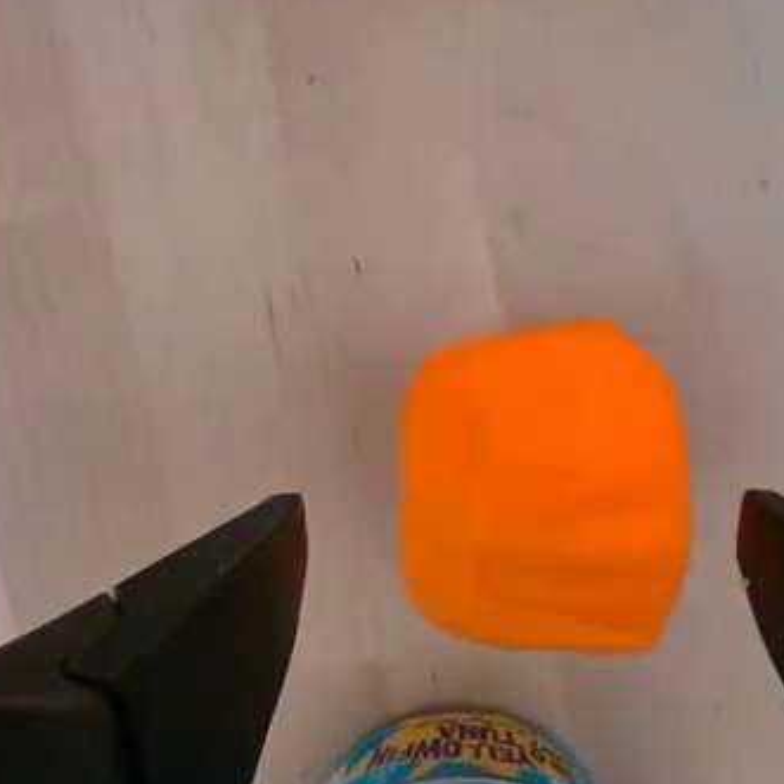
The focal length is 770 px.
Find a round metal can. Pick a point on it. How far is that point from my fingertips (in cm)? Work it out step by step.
Where the fingertips would meet: at (532, 523), depth ≈ 10.9 cm
Round metal can: at (458, 766), depth ≈ 18.6 cm
Forward = object depth - fingertip depth = 18.6 - 10.9 = 7.7 cm
Right of the fingertips ≈ -1.0 cm
Down from the fingertips ≈ 7.2 cm
Total distance = √(forward² + right² + down²) = √(7.7² + (-1.0)² + 7.2²) = 10.6 cm
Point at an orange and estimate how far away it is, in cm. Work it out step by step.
Location: (548, 512)
Edges: (545, 330), (545, 647)
Size in the image = 647 - 330 = 317 px
Actual size ≈ 6.4 cm
Depth = focal length · actual size / size in the image = 770 · 6.4 / 317 = 15.5 cm
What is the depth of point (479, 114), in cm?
19.2
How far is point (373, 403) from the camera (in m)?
0.199
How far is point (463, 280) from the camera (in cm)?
19.6
